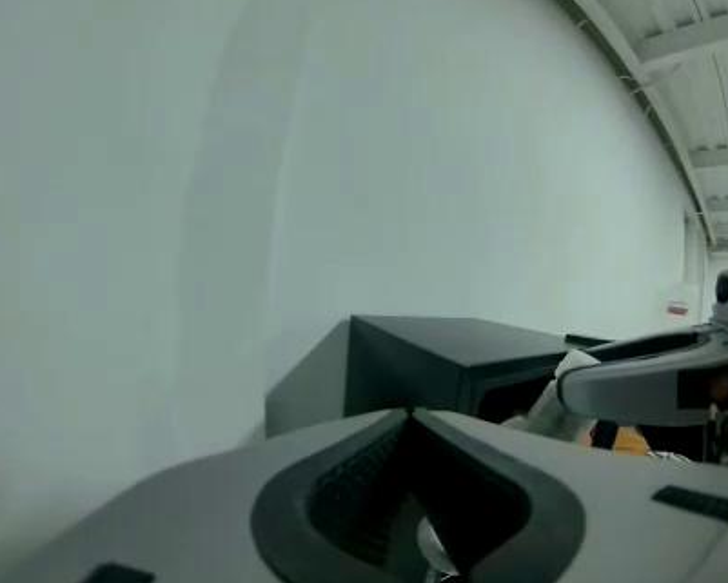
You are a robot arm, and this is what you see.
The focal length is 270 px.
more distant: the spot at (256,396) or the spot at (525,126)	the spot at (525,126)
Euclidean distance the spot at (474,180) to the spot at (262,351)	66.4 cm
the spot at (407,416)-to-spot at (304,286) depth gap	44.7 cm
